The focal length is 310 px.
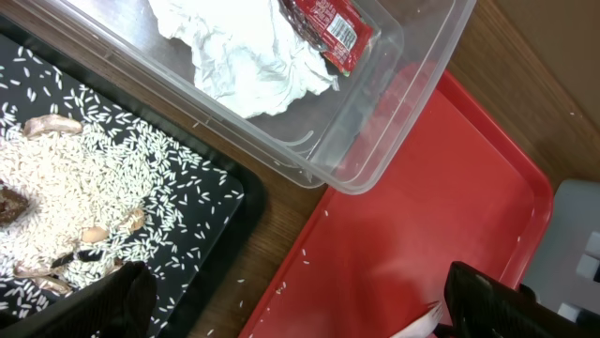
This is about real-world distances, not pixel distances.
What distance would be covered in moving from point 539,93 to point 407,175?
0.783 ft

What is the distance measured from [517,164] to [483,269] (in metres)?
0.14

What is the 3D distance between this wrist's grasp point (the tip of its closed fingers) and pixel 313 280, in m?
0.21

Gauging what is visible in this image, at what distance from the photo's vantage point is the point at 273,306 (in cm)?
28.3

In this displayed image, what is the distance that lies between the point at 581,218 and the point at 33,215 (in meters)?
0.58

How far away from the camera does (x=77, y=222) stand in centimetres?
22.0

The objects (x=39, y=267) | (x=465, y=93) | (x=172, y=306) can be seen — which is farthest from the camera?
(x=465, y=93)

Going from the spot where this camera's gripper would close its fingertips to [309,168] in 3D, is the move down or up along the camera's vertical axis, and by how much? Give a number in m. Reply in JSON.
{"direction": "up", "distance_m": 0.035}

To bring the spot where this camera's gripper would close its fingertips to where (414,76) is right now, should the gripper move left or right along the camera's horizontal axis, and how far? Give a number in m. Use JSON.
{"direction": "right", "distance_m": 0.082}

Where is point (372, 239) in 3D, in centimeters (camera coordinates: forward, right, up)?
(31.8, 7.5, -7.3)

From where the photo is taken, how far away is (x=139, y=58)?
21.7cm

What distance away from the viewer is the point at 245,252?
0.897ft

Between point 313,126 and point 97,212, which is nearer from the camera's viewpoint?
point 97,212

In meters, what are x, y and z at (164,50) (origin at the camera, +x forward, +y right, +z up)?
(0.233, -0.105, 0.092)

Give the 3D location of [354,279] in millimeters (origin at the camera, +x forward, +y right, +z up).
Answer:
(313, 56, -112)

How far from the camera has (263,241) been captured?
0.915ft

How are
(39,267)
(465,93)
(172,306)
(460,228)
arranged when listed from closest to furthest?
(39,267), (172,306), (465,93), (460,228)

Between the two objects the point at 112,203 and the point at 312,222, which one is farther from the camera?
the point at 312,222

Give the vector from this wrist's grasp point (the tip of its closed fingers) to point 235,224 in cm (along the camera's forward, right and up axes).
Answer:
(17.0, -5.5, -1.4)

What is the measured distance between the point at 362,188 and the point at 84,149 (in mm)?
200

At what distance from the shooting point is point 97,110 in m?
0.22

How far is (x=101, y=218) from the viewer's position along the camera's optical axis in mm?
226

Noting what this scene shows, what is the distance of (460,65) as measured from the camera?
347 millimetres

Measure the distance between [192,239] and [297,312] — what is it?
4.88 inches

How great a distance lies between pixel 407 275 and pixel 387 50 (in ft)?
0.79

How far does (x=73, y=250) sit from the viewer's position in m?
0.22

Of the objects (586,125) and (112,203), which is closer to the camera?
(112,203)
